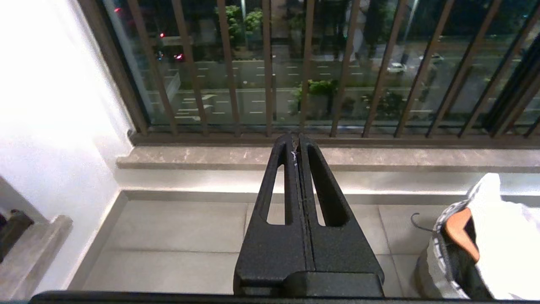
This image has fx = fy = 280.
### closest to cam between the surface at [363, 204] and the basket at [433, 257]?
The basket at [433, 257].

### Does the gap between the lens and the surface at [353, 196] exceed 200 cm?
No.

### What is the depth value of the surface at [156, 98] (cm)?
Approx. 105.5 cm.

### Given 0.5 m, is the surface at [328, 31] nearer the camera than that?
No.

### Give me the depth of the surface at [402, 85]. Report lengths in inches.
Approx. 36.6 in.

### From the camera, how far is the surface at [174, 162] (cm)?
Approx. 105.5 cm.

